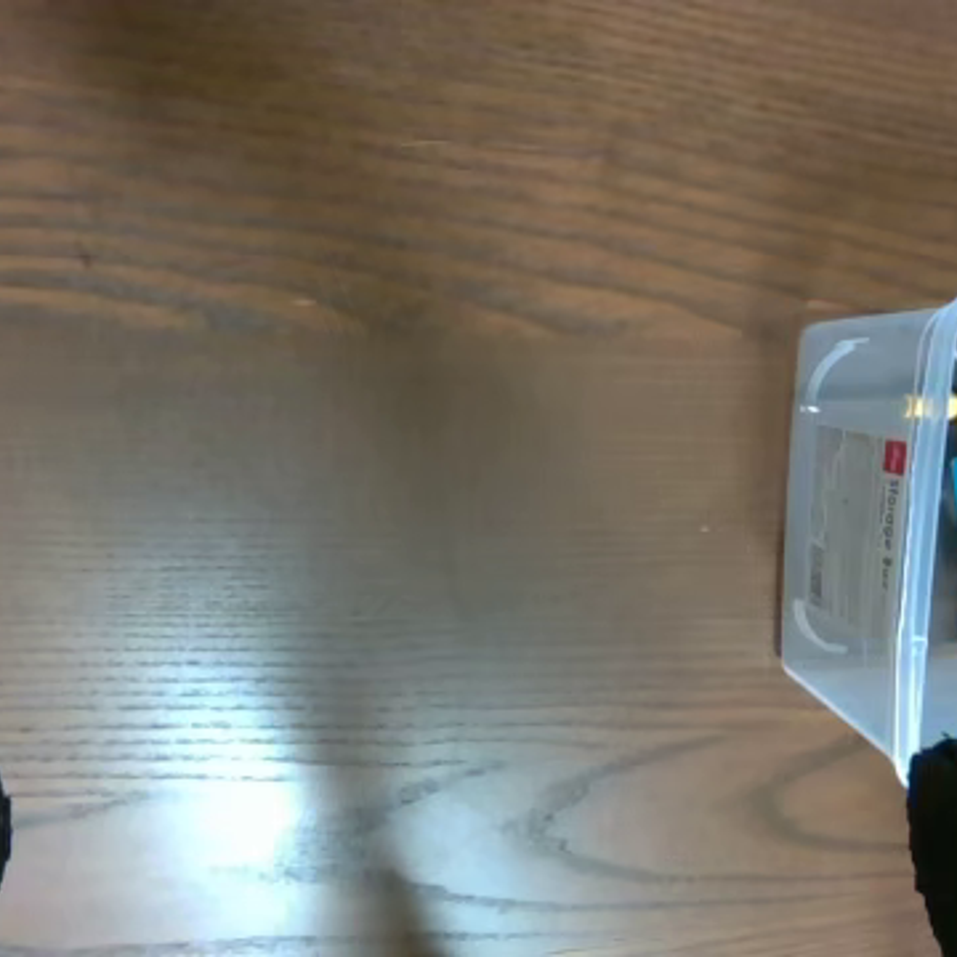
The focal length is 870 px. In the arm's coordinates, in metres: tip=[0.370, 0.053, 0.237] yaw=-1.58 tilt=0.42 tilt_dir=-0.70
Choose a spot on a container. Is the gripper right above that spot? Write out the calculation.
Container: pixel (865, 535)
Going straight down, the gripper lands at: (312, 482)
Gap right in the image ≈ 0.204 m
Gap up in the image ≈ -0.018 m
Image right, in the arm's axes = (cos(yaw), sin(yaw)) = (cos(-1.58), sin(-1.58)) = (-0.009, -1.000)
Image up, in the arm's axes = (-sin(yaw), cos(yaw)) = (1.000, -0.009)
Move = gap right × image right + gap up × image up = 0.204 × (-0.009, -1.000) + (-0.018) × (1.000, -0.009) = (-0.020, -0.204) m
New position = tip + move = (0.370, 0.053) + (-0.020, -0.204) = (0.350, -0.151) m
Distance to move = √((-0.020)² + (-0.204)²) = 0.205 m
Lined up (within 0.02 m)? 0.205 ≥ 0.02, so no
